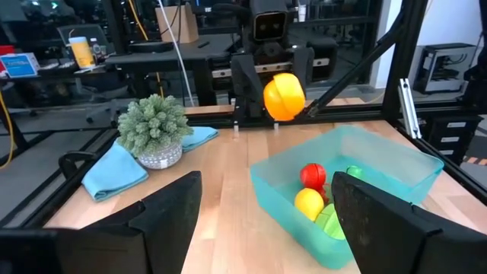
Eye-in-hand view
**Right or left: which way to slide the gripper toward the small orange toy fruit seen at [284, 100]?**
Right

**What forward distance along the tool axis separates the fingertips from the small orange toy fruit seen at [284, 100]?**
0.197 m

